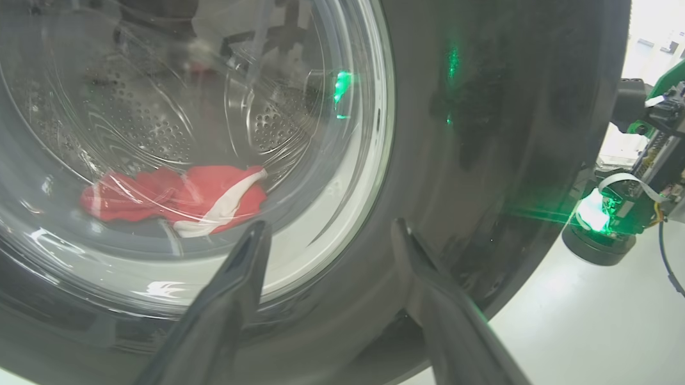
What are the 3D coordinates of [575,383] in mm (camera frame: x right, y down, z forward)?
(497, 406, 640)

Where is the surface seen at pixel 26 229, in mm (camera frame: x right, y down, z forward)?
(-273, 32, 247)

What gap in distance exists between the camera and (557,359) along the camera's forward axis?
67.0 centimetres

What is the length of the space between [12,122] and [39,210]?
86 mm

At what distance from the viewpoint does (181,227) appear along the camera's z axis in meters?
0.320

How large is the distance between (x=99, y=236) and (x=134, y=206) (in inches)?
1.69

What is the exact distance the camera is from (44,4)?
244 millimetres

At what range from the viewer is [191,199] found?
33.6 cm

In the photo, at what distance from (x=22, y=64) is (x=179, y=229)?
0.667 ft

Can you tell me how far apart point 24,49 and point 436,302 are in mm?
384

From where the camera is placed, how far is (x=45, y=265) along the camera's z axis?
9.59 inches

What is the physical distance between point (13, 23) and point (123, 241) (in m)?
0.211

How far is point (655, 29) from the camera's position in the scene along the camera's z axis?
1393 mm

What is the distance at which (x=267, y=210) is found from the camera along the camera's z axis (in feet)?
1.090

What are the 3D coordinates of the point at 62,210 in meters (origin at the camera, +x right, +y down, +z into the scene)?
(-0.265, 0.016, 0.276)

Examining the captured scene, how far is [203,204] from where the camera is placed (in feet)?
1.107

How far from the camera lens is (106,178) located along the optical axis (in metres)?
0.311
